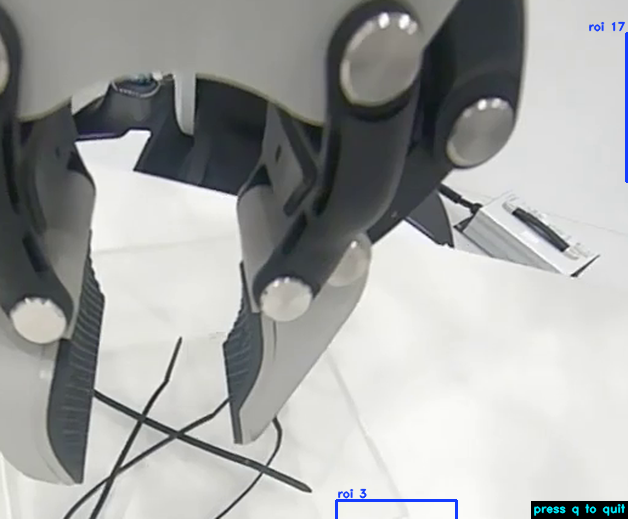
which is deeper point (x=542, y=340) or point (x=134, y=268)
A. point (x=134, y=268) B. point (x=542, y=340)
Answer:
B. point (x=542, y=340)
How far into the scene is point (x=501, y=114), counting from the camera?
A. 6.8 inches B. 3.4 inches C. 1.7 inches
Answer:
B. 3.4 inches
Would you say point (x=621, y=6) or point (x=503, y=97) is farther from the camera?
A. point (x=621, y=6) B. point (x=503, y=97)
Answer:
A. point (x=621, y=6)
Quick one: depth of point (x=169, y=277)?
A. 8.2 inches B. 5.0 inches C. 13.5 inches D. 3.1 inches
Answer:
A. 8.2 inches
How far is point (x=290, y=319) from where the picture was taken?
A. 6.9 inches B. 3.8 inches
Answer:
B. 3.8 inches
